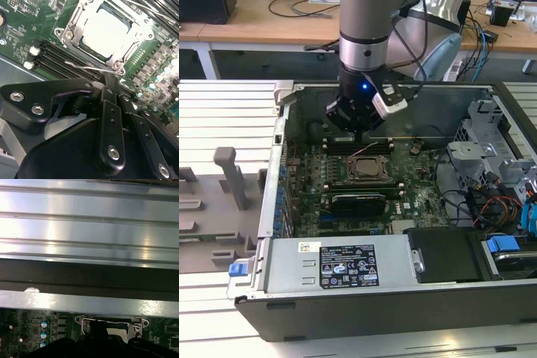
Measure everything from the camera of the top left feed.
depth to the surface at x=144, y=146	7.4 cm
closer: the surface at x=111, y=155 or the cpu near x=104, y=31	The surface at x=111, y=155
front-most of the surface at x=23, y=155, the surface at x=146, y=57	The surface at x=23, y=155
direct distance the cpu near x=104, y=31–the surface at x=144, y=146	13.4 cm
